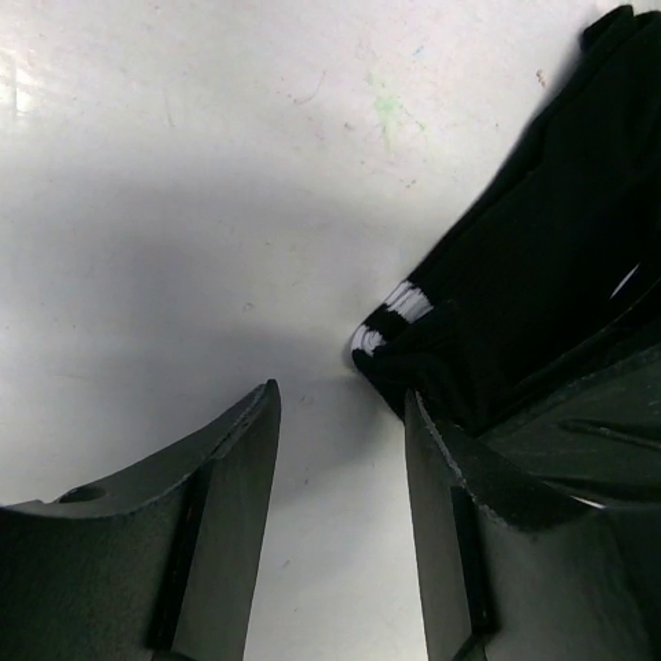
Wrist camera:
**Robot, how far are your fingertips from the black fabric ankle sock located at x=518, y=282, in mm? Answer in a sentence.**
That's about 82 millimeters.

